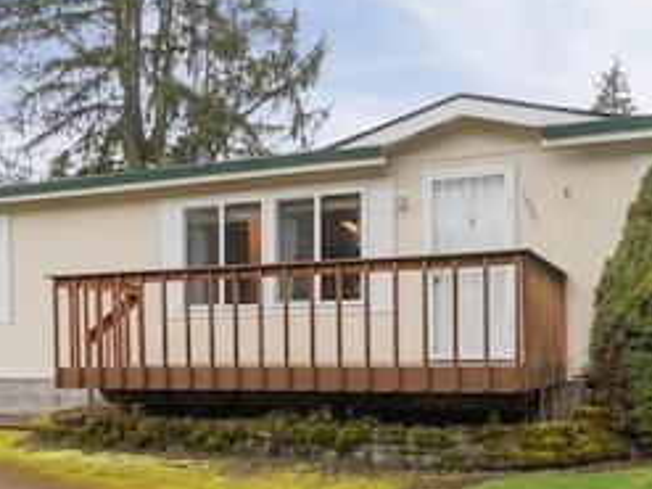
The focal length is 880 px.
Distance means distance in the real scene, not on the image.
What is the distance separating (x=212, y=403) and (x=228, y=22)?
1633 cm

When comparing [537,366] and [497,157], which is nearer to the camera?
[537,366]

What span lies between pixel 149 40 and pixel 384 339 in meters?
15.9

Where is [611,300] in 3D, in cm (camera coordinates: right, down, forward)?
(276, 56, 861)

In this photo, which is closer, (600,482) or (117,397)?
(600,482)

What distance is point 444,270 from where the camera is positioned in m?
9.43

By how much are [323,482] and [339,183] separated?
4.23 metres

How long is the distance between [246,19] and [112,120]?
4458 mm

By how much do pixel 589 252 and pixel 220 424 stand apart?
171 inches

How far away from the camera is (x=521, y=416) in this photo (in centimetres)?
827

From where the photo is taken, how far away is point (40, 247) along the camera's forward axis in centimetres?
1201

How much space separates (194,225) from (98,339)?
2248 mm

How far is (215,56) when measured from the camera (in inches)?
926

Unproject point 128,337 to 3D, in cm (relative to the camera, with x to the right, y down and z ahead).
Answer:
(-218, 103, 951)

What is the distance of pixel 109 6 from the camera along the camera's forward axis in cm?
2296

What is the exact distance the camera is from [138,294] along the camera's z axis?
962cm

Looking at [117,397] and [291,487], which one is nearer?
[291,487]

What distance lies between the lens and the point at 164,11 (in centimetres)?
2365

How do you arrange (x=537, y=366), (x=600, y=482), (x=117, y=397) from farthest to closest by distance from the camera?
(x=117, y=397), (x=537, y=366), (x=600, y=482)

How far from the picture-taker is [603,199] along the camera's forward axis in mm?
9579

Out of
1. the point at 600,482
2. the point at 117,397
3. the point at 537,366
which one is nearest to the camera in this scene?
the point at 600,482

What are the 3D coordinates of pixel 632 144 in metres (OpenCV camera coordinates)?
(3.20, -1.01, 9.48)

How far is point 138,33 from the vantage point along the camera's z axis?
76.1 ft
